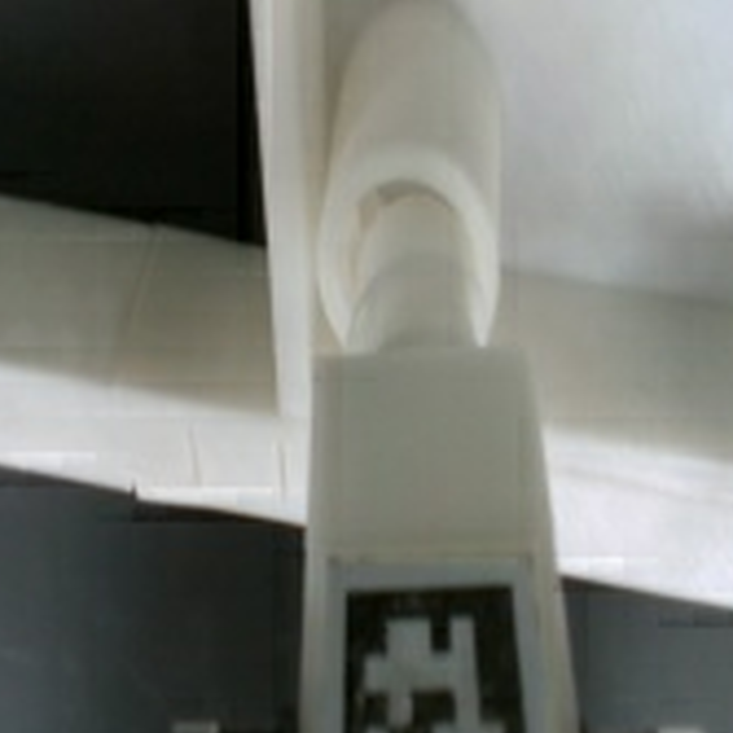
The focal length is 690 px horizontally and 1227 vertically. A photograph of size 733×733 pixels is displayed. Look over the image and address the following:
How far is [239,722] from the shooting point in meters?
0.275

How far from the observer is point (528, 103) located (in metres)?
0.139

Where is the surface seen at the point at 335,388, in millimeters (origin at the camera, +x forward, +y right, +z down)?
(85, -4, 2)

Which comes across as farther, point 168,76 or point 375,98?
point 168,76

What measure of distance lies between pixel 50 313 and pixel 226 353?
0.040 metres

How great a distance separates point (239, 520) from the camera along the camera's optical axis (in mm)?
218

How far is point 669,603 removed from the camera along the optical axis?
0.205m

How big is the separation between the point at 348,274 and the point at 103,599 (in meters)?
0.161

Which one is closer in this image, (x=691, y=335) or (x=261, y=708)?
(x=691, y=335)

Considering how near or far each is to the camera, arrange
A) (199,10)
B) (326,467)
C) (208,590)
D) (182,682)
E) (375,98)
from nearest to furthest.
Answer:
(326,467), (375,98), (199,10), (208,590), (182,682)

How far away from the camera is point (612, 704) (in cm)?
23.2

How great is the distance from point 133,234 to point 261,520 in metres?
0.068

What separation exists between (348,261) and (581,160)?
5.2 centimetres

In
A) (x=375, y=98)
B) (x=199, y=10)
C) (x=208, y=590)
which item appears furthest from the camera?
(x=208, y=590)

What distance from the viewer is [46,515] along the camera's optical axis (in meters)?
0.231

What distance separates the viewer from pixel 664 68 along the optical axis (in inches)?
5.21

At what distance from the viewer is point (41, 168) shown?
169 millimetres

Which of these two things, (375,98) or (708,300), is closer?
(375,98)

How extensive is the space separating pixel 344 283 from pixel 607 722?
0.528ft

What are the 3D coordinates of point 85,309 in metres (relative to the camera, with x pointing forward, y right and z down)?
(0.161, -0.064, -0.007)

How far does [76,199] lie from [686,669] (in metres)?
0.195

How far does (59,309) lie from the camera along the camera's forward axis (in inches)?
6.33

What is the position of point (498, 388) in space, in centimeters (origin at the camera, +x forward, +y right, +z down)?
(8.4, 1.6, 0.2)
